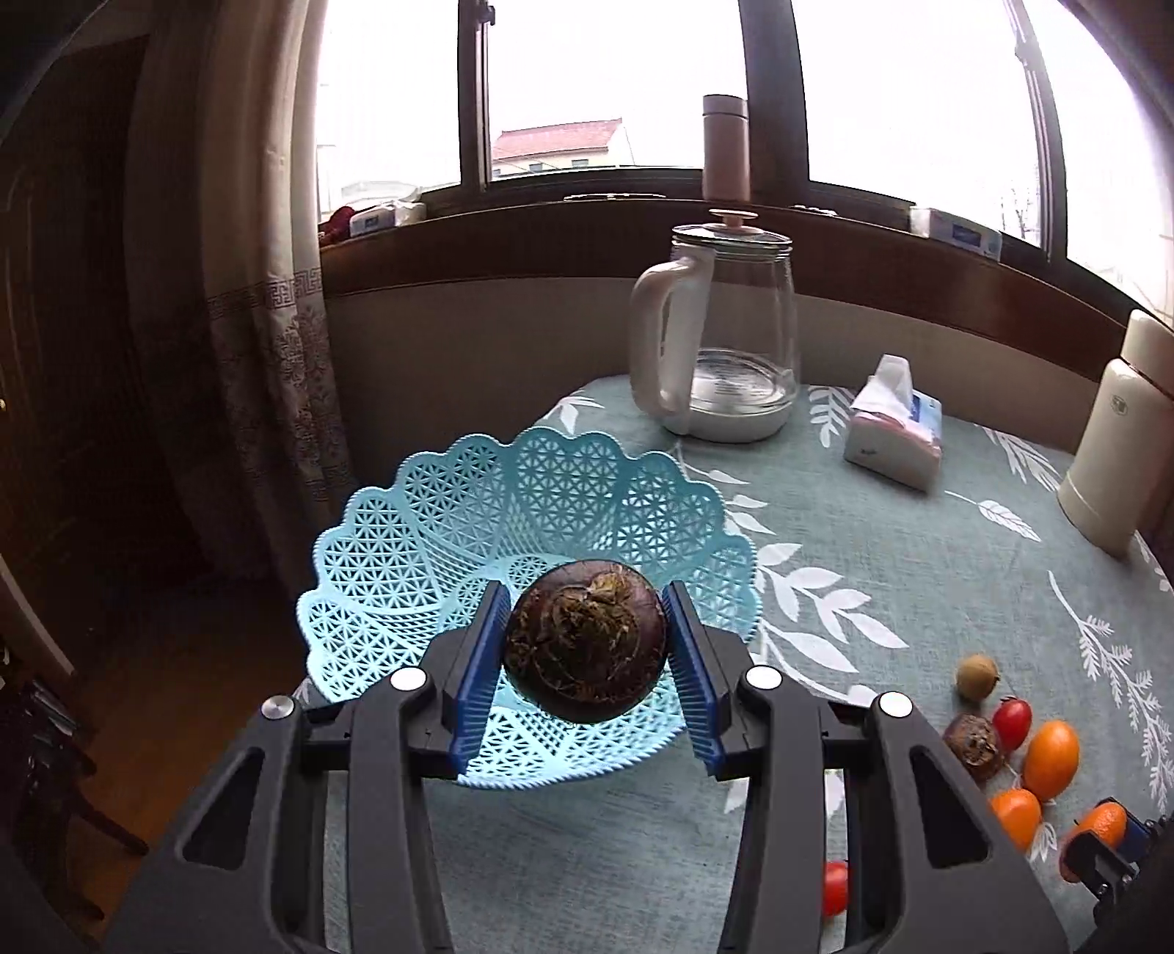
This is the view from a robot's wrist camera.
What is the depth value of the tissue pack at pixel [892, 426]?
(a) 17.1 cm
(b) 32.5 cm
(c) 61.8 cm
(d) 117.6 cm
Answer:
(b)
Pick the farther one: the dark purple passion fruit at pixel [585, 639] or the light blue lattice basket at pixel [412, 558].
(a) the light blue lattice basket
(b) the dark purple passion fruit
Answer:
(a)
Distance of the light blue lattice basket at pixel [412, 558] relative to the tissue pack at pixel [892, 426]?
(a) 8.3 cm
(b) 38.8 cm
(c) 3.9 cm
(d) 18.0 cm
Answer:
(b)
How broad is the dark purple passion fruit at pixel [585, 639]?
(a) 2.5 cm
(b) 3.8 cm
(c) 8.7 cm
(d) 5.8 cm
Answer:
(b)
